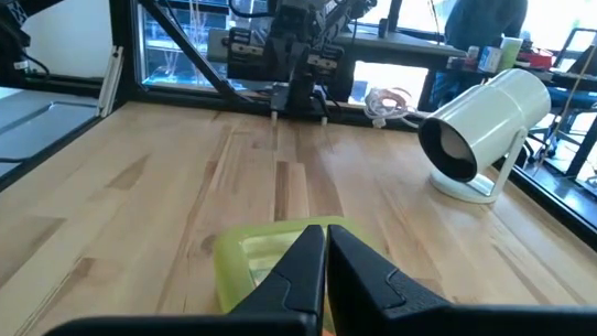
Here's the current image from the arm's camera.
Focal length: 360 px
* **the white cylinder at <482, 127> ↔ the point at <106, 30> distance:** 28 inches
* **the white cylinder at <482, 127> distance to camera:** 18 inches
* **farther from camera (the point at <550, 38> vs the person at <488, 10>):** the point at <550, 38>
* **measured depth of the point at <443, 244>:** 17 inches
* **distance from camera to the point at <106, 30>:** 28 inches
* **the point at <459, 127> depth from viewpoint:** 18 inches
